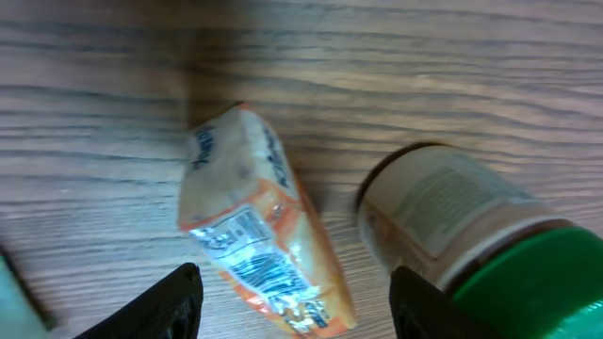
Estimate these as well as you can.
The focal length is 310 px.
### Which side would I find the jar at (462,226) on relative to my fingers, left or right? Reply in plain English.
For alignment with the jar at (462,226), the direction of travel is right.

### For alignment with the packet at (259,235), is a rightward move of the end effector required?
nope

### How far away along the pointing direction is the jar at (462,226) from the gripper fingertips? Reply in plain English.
The approach depth from the fingertips to the jar at (462,226) is about 0.012 metres.

